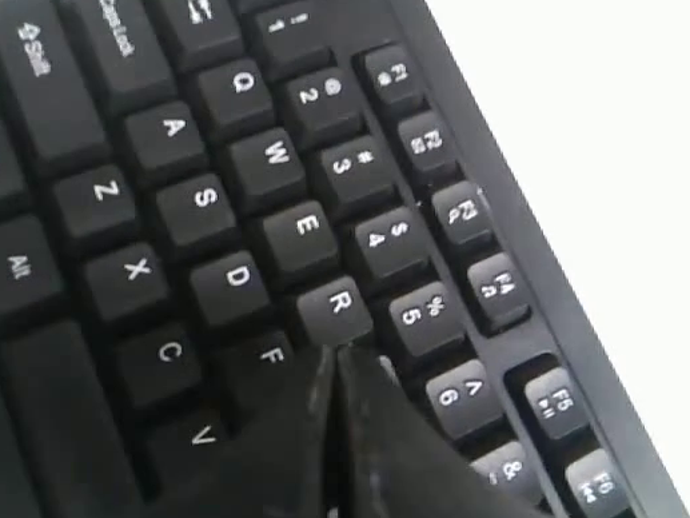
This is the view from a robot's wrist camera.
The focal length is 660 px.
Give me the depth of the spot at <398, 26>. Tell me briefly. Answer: 0.167m.
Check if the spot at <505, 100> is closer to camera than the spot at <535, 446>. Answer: No
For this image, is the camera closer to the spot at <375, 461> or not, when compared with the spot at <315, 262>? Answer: Yes
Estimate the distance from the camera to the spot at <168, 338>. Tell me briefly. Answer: About 0.137m.
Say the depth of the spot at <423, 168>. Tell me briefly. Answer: Looks like 0.156m.
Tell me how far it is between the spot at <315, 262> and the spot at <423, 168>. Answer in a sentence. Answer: I get 0.035m.
